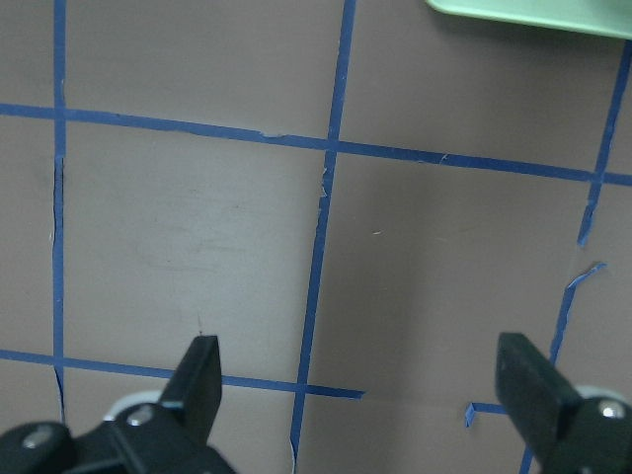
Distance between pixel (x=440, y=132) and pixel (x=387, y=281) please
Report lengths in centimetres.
Roughly 14.1 cm
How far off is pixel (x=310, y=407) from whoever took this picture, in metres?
Roughly 0.455 m
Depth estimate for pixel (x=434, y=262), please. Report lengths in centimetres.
Roughly 42.3 cm
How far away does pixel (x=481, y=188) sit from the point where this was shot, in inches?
Roughly 16.1 in
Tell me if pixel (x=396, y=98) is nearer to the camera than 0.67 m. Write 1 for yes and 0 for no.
1
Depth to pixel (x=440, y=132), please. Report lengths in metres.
Roughly 0.397 m
